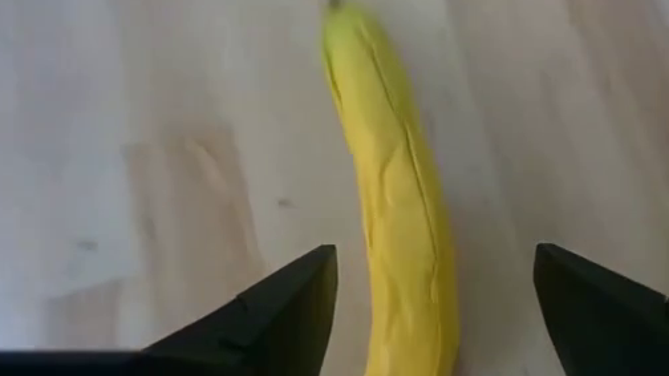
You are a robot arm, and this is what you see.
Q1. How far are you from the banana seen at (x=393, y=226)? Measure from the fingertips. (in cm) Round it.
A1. 2 cm

